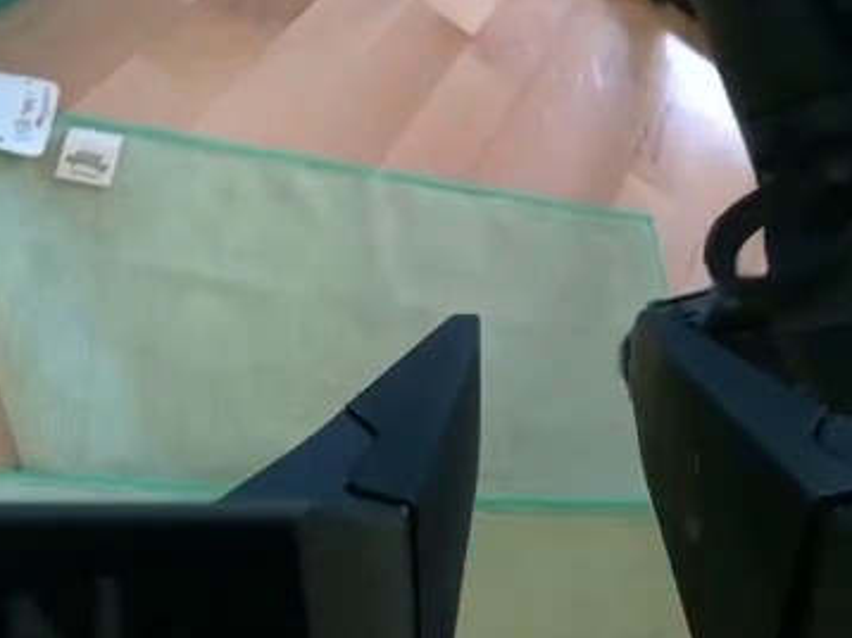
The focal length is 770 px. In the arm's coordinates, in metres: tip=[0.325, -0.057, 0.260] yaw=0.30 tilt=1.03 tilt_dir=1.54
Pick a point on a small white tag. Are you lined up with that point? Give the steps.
Small white tag: pixel (91, 148)
Going straight down, the gripper lands at: (195, 602)
Error right in the image ≈ -0.090 m
Error up in the image ≈ 0.195 m
Image right, in the arm's axes = (cos(yaw), sin(yaw)) = (cos(0.30), sin(0.30)) = (0.955, 0.296)
Image up, in the arm's axes = (-sin(yaw), cos(yaw)) = (-0.296, 0.955)
Move = error right × image right + error up × image up = -0.090 × (0.955, 0.296) + 0.195 × (-0.296, 0.955) = (-0.144, 0.160) m
Goal = tip + move = (0.325, -0.057) + (-0.144, 0.160) = (0.181, 0.103) m
Length of the move = √((-0.144)² + 0.160²) = 0.215 m
Lined up (within 0.02 m)? 0.215 ≥ 0.02, so no
